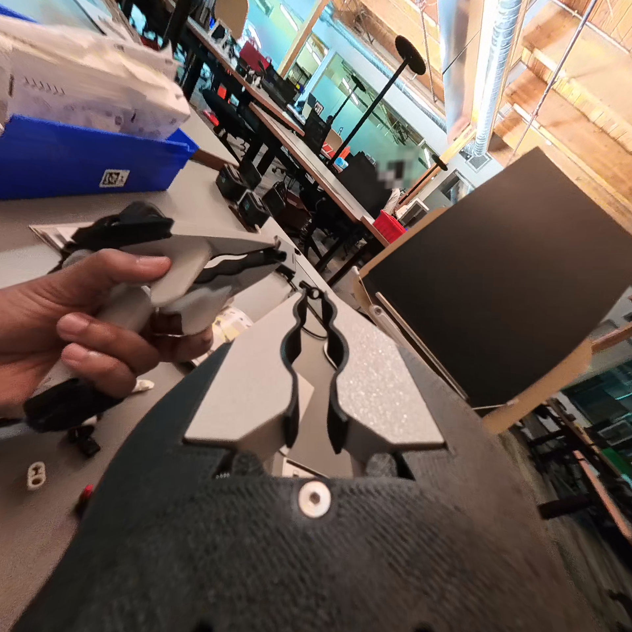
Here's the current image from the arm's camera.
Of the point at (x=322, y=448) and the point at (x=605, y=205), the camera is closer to the point at (x=322, y=448).
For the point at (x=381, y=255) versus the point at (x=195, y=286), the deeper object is the point at (x=381, y=255).
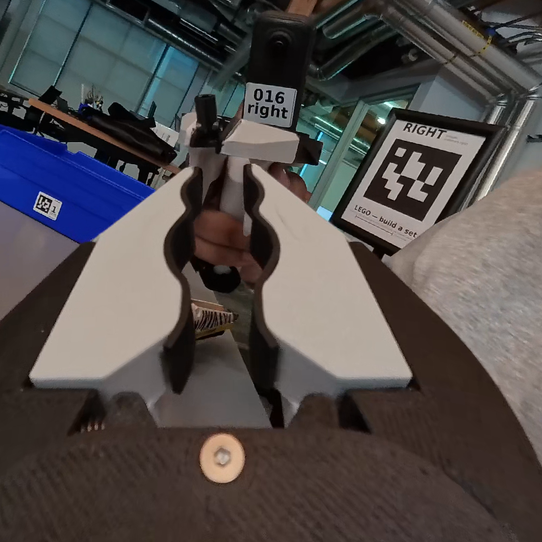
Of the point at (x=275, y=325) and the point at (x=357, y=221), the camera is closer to the point at (x=275, y=325).
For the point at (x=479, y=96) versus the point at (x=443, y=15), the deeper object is the point at (x=479, y=96).
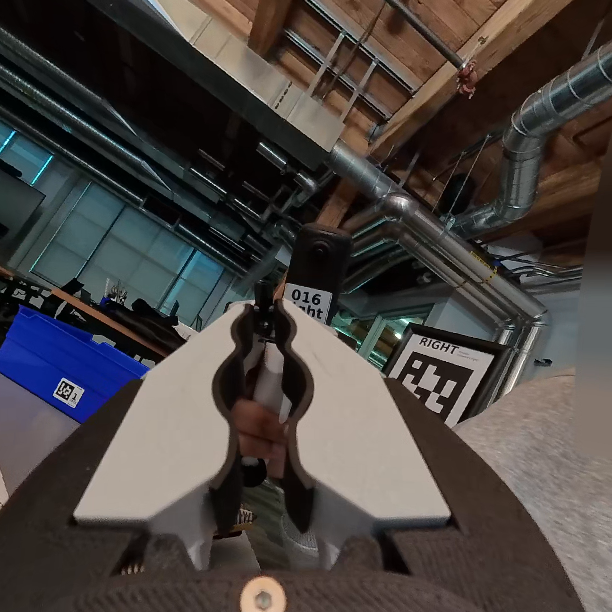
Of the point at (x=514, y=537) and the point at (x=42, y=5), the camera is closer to the point at (x=514, y=537).
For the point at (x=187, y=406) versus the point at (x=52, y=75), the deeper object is the point at (x=52, y=75).
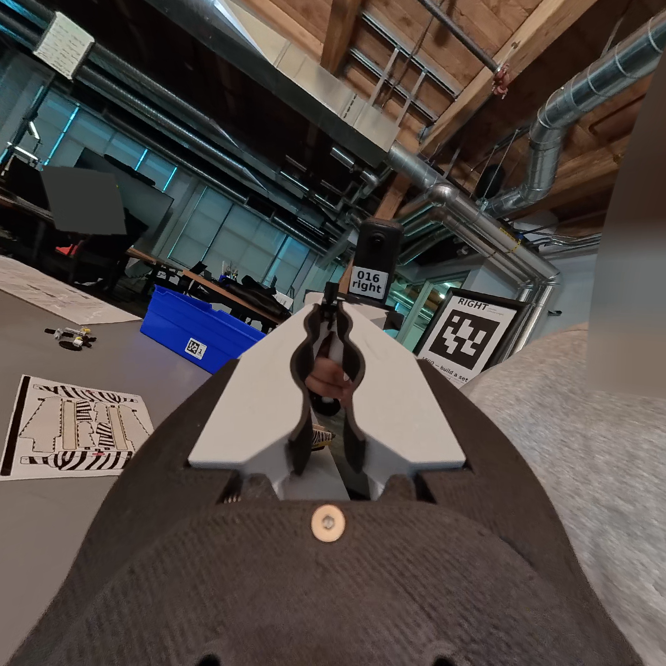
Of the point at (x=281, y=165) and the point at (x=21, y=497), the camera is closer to the point at (x=21, y=497).
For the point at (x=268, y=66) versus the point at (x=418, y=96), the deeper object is the point at (x=418, y=96).
